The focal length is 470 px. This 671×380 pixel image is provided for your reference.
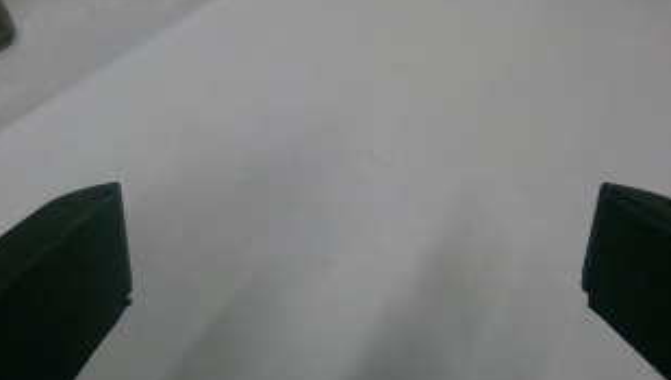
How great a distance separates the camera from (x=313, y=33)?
7.55 inches

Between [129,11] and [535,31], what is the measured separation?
0.177m

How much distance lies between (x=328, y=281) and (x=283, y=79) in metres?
0.080

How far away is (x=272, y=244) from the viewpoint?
5.44 inches

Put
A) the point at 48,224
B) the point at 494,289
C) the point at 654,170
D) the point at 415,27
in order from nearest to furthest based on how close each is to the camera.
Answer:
the point at 48,224 < the point at 494,289 < the point at 654,170 < the point at 415,27

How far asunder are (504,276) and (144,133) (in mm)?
122

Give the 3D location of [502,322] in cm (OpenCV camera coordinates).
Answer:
(4.7, 3.7, 13.6)

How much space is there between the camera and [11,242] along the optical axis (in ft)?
0.210

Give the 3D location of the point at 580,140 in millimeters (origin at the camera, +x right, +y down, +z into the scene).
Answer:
(92, -19, 181)

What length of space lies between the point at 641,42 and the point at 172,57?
212 mm

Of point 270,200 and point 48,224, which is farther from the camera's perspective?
point 270,200

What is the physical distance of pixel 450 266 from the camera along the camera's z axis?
0.471 ft

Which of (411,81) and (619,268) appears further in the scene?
(411,81)

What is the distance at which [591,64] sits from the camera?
0.209m

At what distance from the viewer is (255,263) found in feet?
0.439

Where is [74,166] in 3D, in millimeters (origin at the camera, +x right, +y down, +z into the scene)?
(-81, -7, 141)

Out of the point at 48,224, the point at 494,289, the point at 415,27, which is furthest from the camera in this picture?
the point at 415,27

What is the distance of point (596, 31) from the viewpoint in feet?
0.733

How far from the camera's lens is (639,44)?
22.3 centimetres

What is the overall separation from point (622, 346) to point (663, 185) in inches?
2.76

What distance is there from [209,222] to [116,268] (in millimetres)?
59

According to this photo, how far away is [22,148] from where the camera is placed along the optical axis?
14.2 centimetres

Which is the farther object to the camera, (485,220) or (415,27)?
(415,27)
